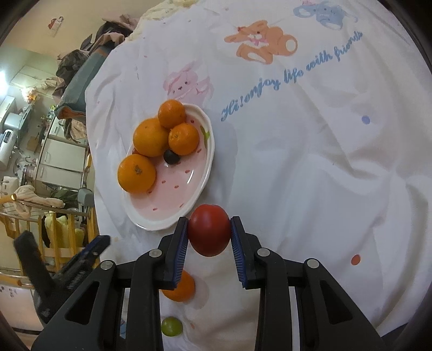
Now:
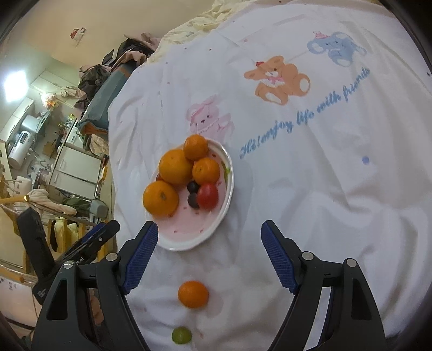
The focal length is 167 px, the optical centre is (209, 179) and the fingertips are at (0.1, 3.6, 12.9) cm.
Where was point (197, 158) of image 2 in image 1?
[173, 125]
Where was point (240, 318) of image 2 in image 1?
[231, 306]
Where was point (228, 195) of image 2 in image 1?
[209, 162]
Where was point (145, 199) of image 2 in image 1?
[119, 176]
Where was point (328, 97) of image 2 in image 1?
[319, 56]
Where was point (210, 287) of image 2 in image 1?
[195, 270]
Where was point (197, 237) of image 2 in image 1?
[177, 213]
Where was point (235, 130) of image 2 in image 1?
[214, 92]
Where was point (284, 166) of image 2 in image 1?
[273, 124]
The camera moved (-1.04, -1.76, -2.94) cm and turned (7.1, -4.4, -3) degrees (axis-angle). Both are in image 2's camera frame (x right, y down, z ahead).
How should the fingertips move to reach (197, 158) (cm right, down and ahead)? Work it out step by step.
In image 1: (173, 125)
Lens distortion: too large to triangulate
Depth: about 26.6 cm
Right of the camera = (x - centre x) * depth / focal length = (197 - 209) * 26.6 / 167 = -1.9 cm
Down from the camera = (y - centre y) * depth / focal length = (158 - 179) * 26.6 / 167 = -3.3 cm
From the fingertips = (right, down, depth) - fingertips = (-1.9, -3.3, 26.6) - (0.1, 3.6, 12.9) = (-2.0, -6.9, 13.7) cm
Between the fingers? no
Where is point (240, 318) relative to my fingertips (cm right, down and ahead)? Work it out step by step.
In image 1: (231, 306)
Lens distortion: too large to triangulate
Depth: about 14.9 cm
Right of the camera: about 3.8 cm
Down from the camera: about 17.1 cm
From the fingertips = (right, down, depth) - fingertips = (3.8, 17.1, 14.9) - (0.1, 3.6, 12.9) = (3.7, 13.5, 2.0) cm
Between the fingers? no
